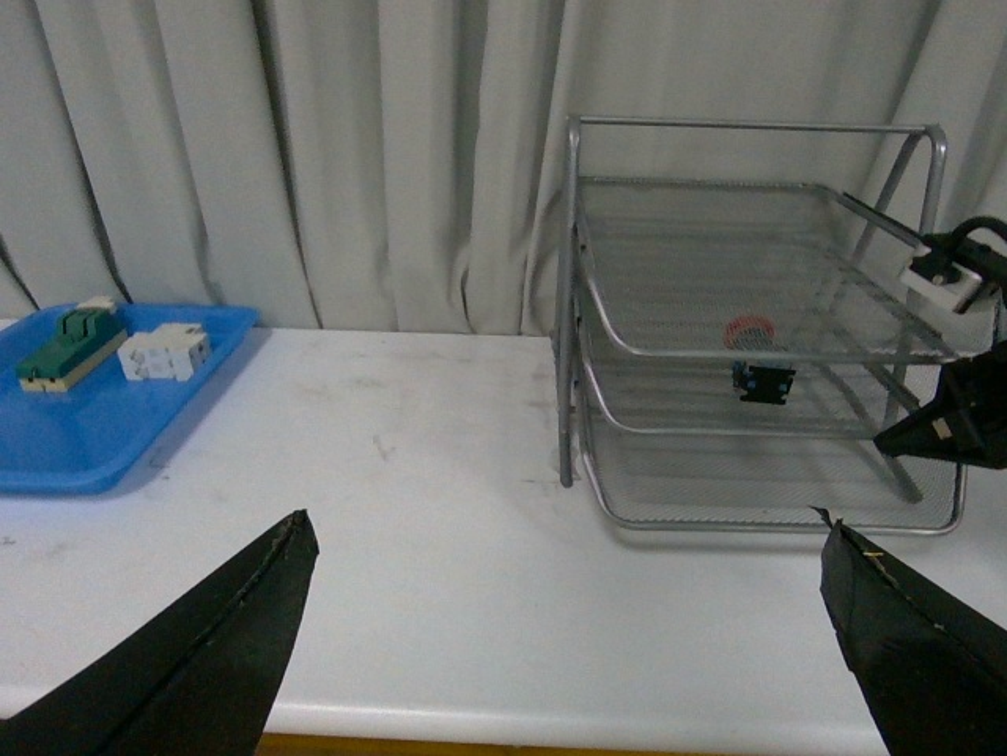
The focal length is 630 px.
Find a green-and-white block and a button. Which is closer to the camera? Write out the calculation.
Green-and-white block: pixel (66, 344), depth ≈ 66.0 cm
Button: pixel (762, 378), depth ≈ 50.2 cm
Comparison: 50.2 < 66.0
Answer: button
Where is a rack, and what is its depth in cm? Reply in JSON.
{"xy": [630, 237], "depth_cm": 66.4}
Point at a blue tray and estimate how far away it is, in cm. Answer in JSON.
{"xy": [95, 426], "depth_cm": 58.3}
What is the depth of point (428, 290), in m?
0.710
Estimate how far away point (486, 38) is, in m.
0.563
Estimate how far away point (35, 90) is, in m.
0.604
